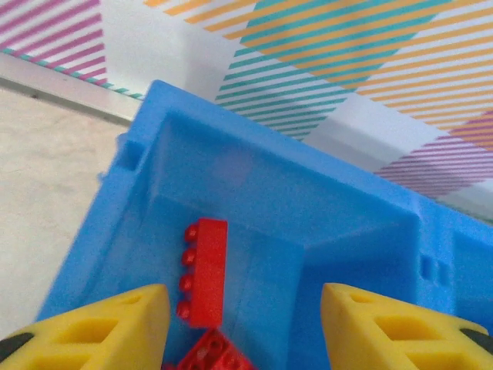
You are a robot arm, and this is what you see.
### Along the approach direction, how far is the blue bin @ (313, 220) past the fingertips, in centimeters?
9.0 centimeters

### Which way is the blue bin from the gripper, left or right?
Right

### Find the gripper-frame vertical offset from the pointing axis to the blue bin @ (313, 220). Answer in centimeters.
2.8 centimeters down

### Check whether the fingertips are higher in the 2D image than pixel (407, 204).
No

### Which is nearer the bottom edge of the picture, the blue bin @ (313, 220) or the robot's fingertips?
The robot's fingertips

